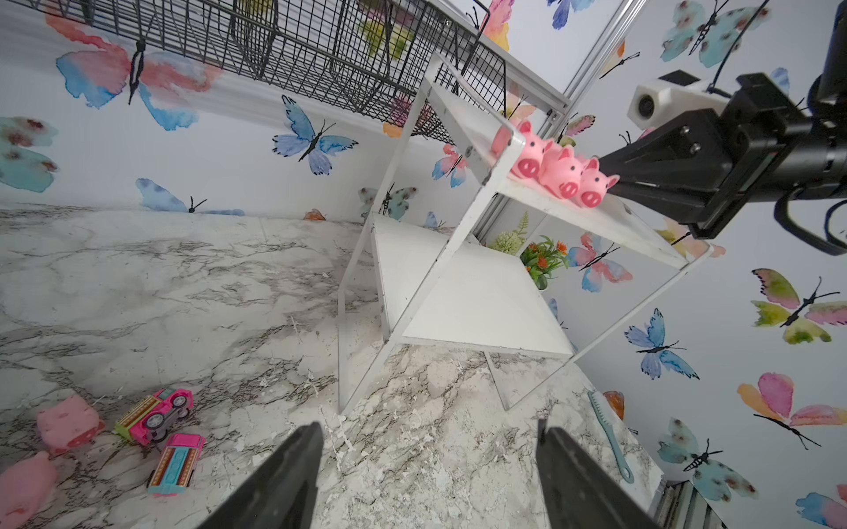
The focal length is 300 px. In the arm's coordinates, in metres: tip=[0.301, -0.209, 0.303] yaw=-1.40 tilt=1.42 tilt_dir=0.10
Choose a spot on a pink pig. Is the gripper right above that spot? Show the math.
Pink pig: at (595, 182)
Going straight down, the gripper lands: below the image
Offset right in the image ~ 0.100 m
Offset up in the image ~ 0.161 m
Image right, in the arm's axes = (cos(yaw), sin(yaw)) = (cos(-1.40), sin(-1.40)) = (0.170, -0.985)
Image up, in the arm's axes = (-sin(yaw), cos(yaw)) = (0.985, 0.170)
Move = offset right * image right + offset up * image up = 0.100 * (0.170, -0.985) + 0.161 * (0.985, 0.170) = (0.176, -0.071) m
Goal = tip + move = (0.301, -0.209) + (0.176, -0.071) = (0.477, -0.280) m
Distance to move = sqrt(0.176**2 + (-0.071)**2) = 0.190 m
Lined up (within 0.02 m)? 0.190 >= 0.02, so no
